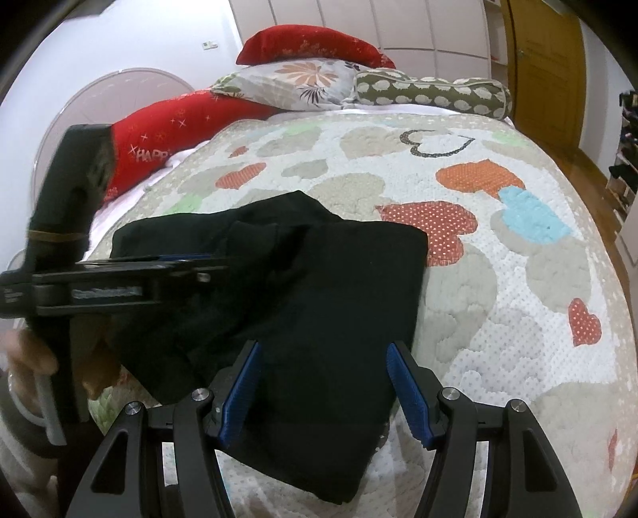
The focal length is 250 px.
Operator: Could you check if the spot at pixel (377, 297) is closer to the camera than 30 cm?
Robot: yes
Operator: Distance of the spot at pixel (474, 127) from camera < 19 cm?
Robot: no
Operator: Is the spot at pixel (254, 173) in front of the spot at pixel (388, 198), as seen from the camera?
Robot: no
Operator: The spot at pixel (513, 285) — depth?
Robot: 14.6 cm
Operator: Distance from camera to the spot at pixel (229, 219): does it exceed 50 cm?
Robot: no
